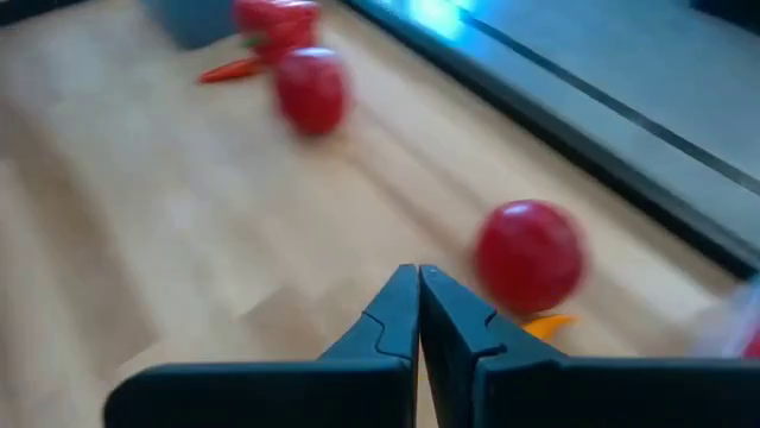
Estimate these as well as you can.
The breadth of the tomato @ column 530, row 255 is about 0.06 meters.
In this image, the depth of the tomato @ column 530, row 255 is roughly 0.22 meters.
